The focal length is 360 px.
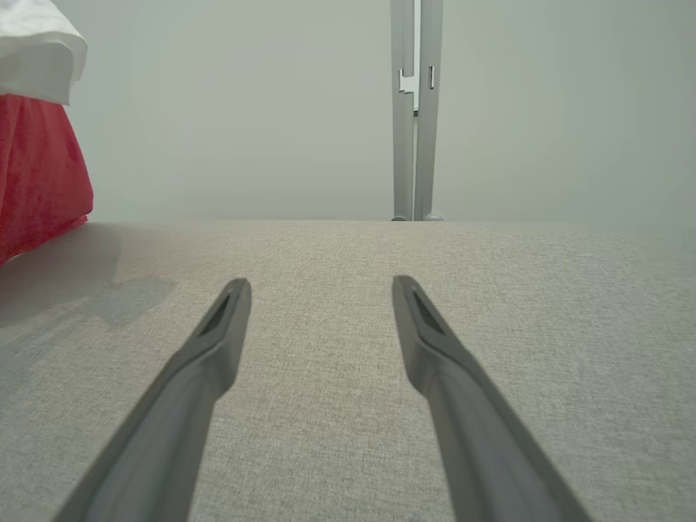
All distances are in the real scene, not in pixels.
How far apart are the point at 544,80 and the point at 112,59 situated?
0.803m

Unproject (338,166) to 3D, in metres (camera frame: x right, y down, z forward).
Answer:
(-0.021, -0.186, 0.706)

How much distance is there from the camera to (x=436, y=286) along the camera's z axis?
0.303 m

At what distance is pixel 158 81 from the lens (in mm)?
682

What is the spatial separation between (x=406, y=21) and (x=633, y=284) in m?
0.496

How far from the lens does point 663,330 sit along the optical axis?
25.5 cm

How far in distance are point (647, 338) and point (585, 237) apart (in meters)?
0.150

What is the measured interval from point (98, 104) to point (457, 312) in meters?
0.878

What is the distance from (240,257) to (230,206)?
480mm

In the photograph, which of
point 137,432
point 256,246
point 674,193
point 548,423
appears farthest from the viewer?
point 674,193

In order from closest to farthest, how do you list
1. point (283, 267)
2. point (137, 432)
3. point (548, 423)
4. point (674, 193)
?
point (137, 432) < point (548, 423) < point (283, 267) < point (674, 193)

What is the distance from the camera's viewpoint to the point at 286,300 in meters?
0.297

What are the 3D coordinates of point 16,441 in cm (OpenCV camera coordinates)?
(-21.2, 11.7, 20.0)

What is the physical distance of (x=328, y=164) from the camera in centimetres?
70.8

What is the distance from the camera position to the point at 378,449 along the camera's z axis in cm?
19.0

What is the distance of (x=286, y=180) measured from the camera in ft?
2.436

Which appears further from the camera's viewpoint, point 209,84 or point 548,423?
point 209,84

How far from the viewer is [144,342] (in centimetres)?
26.4

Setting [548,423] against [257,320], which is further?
[257,320]

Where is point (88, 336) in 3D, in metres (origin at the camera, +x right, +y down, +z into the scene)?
(-0.217, 0.064, 0.275)

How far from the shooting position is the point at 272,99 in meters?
0.662

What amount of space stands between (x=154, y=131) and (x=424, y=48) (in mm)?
575

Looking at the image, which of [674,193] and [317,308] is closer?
[317,308]
